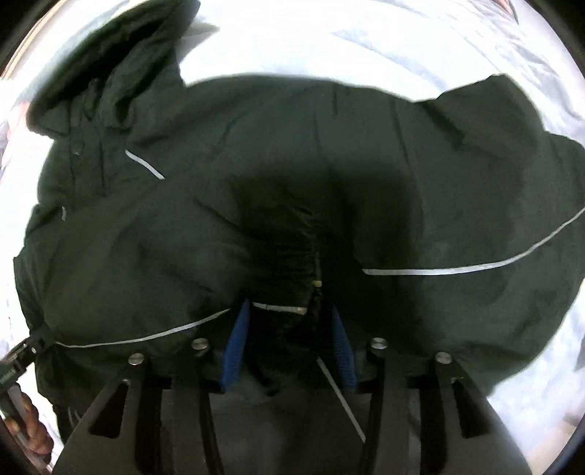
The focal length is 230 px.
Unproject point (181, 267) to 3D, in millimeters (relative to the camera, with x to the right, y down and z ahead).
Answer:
(-69, 15, 129)

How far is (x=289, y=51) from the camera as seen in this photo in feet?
0.50

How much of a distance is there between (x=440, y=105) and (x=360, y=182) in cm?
11.3

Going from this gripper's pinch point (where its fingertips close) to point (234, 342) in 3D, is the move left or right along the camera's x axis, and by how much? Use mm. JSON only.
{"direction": "left", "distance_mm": 25}

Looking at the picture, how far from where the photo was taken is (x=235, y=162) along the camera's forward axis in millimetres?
131

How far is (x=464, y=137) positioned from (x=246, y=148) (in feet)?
0.53

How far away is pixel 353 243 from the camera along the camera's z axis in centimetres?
12.2

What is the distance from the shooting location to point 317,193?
0.13m

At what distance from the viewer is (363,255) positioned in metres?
0.12

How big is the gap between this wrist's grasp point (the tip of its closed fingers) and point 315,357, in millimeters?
34

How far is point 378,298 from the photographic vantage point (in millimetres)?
117

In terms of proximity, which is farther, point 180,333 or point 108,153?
point 108,153

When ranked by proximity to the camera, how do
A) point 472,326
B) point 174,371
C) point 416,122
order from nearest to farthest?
point 174,371
point 472,326
point 416,122

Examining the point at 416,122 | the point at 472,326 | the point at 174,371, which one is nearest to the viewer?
the point at 174,371

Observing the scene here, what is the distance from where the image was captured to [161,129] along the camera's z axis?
0.466 feet

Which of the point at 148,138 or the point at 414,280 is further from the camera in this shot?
the point at 148,138

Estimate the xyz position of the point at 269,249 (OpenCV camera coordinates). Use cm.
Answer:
(-1.2, 0.3, 12.4)

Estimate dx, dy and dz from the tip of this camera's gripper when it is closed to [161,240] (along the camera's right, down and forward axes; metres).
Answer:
(-0.087, -0.039, 0.002)

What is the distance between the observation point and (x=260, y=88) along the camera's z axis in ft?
0.45

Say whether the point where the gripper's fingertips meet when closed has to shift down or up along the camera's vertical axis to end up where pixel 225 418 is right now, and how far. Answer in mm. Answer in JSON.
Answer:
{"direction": "down", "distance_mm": 86}

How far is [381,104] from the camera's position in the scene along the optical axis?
13.4cm

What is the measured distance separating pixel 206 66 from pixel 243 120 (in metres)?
0.10

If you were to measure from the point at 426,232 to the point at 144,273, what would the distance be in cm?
18.4

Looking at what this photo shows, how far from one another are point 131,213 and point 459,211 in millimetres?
229

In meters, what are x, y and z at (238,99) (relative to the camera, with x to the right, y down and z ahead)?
(-0.039, -0.106, 0.139)

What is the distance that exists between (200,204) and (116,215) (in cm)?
8.3
